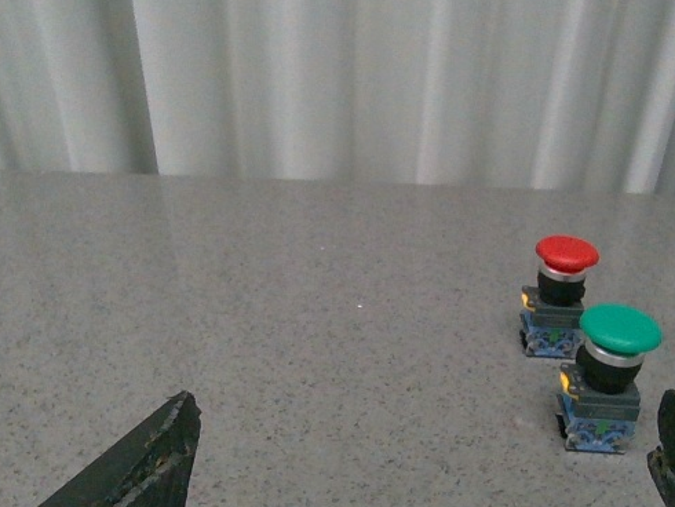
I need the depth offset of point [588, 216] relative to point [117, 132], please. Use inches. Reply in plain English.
Close to -4 inches.

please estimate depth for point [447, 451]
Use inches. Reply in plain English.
Somewhere near 11 inches.

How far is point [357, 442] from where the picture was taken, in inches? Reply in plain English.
It's about 12 inches away.

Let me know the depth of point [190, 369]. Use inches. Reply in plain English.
Maybe 14 inches.

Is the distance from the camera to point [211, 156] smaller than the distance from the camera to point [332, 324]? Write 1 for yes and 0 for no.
0

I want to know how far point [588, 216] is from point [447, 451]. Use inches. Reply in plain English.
Looks like 16 inches.

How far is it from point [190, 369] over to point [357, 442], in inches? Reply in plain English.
Somewhere around 5 inches.

